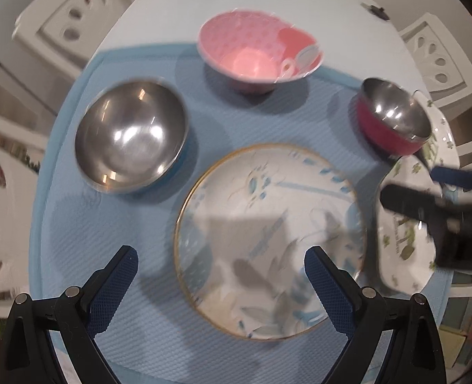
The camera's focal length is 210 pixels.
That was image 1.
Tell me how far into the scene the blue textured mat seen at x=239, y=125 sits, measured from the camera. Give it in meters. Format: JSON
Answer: {"estimate_m": 0.231}
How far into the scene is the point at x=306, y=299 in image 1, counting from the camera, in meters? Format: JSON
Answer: {"estimate_m": 0.195}
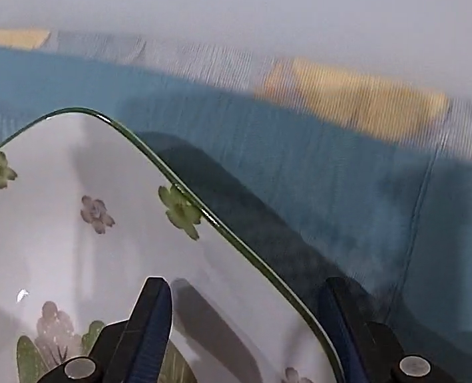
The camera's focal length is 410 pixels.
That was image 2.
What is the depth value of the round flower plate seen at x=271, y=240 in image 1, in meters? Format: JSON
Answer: {"estimate_m": 0.209}
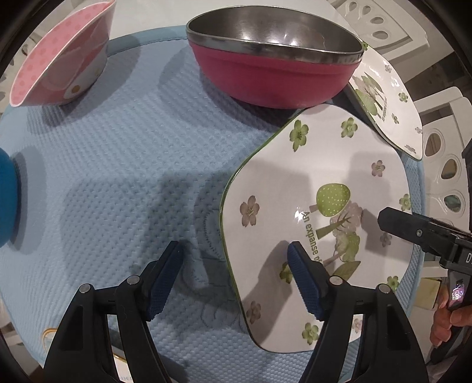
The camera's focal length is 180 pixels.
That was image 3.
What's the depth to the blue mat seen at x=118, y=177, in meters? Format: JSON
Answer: {"estimate_m": 0.109}
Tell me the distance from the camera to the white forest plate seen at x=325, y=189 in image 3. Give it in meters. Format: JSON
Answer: {"estimate_m": 0.125}
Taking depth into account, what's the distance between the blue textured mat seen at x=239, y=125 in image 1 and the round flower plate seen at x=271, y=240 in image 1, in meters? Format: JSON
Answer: {"estimate_m": 0.131}
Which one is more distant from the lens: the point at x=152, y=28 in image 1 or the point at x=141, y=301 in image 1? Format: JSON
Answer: {"estimate": "point at x=152, y=28 in image 1"}
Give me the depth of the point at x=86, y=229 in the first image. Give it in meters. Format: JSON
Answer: {"estimate_m": 0.193}
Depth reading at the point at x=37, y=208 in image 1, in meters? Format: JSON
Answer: {"estimate_m": 0.187}
